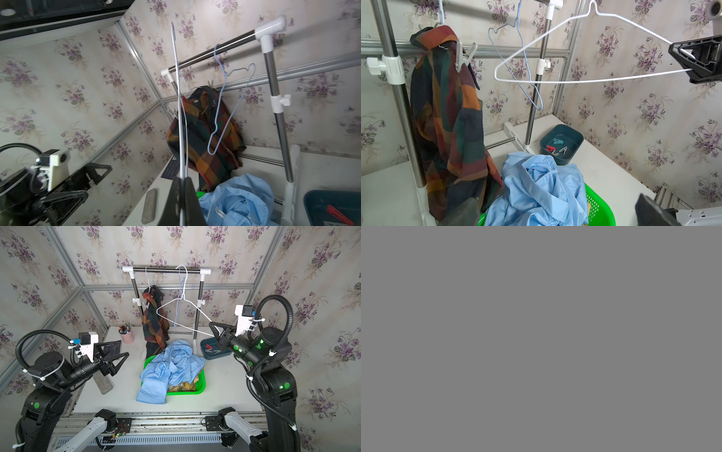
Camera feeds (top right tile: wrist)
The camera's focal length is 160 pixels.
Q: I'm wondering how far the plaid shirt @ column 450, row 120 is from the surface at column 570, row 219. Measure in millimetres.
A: 356
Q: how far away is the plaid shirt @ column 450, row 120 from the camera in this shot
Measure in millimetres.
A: 351
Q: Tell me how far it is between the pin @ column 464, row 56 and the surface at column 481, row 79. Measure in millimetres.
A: 401
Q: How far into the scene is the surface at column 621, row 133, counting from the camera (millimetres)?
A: 839
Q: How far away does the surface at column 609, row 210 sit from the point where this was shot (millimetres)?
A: 486
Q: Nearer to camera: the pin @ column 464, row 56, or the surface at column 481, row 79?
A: pin @ column 464, row 56
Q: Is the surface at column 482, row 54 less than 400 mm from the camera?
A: No
